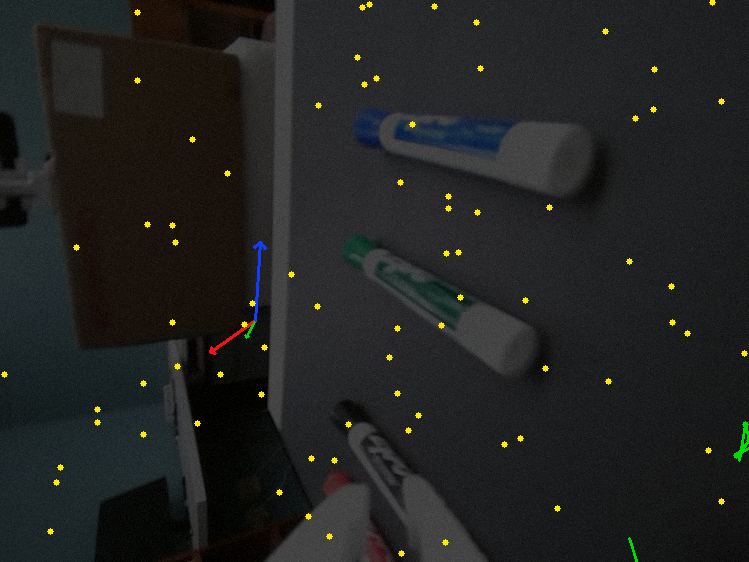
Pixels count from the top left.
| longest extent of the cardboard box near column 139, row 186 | 42 centimetres |
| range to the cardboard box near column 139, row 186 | 56 centimetres |
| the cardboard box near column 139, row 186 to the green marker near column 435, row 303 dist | 55 centimetres |
